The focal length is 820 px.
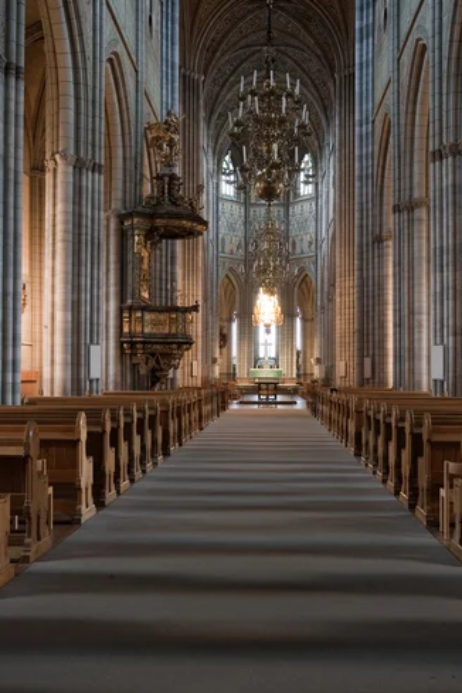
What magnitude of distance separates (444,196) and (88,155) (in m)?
7.49

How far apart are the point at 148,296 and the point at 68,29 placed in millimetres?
7369

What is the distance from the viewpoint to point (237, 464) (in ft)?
37.9

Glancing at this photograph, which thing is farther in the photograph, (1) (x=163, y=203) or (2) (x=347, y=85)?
(2) (x=347, y=85)

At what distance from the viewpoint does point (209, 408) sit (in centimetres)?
2128

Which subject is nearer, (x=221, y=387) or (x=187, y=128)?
(x=221, y=387)

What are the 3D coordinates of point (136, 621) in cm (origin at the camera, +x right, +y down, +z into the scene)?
(-50, 146, 431)

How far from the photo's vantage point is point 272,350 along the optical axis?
178 feet

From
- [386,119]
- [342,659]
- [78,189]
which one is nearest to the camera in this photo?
[342,659]

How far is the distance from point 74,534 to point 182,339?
1383cm

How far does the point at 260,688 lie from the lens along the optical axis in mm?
3390

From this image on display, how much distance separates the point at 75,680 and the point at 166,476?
676 centimetres

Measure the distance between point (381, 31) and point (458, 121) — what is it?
1131 cm

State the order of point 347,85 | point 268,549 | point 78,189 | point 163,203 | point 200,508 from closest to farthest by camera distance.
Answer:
point 268,549 < point 200,508 < point 78,189 < point 163,203 < point 347,85

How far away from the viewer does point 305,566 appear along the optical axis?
5583mm

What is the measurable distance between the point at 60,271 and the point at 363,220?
47.3 ft

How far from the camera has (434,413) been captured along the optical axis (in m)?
8.85

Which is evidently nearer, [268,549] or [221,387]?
[268,549]

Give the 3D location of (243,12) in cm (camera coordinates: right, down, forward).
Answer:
(58, -1594, 3953)

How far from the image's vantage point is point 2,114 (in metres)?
11.9

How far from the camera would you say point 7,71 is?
1215 centimetres

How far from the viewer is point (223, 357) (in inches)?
2152

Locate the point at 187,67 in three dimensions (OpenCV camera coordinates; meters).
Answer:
(-1.92, -12.43, 36.89)
